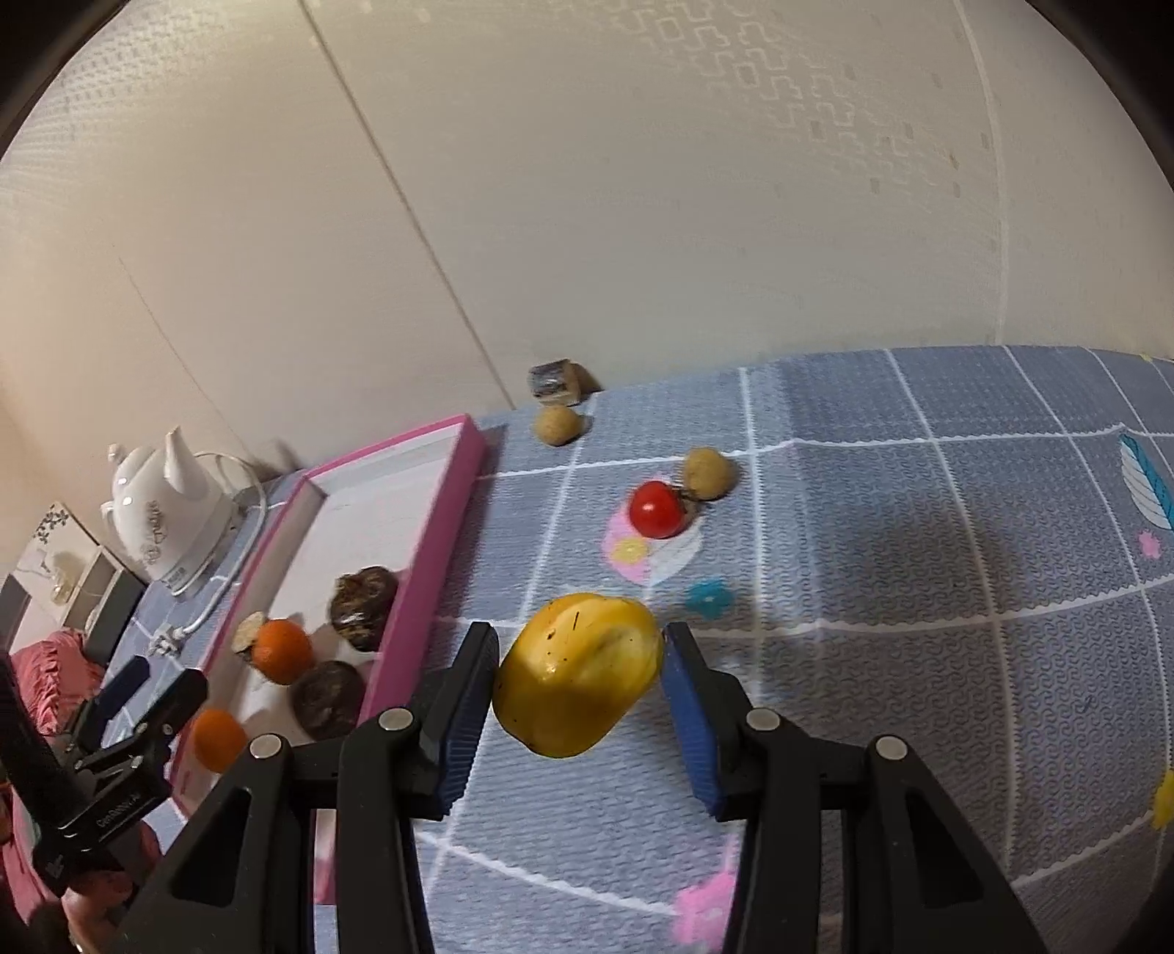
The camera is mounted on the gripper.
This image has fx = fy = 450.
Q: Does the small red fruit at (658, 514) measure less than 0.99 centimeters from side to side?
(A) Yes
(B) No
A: (B) No
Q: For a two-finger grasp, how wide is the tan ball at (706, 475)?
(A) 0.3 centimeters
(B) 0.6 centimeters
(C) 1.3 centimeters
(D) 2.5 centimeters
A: (D) 2.5 centimeters
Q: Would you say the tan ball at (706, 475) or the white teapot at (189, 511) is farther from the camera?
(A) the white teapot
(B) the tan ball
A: (A) the white teapot
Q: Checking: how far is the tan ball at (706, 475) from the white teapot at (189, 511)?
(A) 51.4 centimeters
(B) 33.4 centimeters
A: (A) 51.4 centimeters
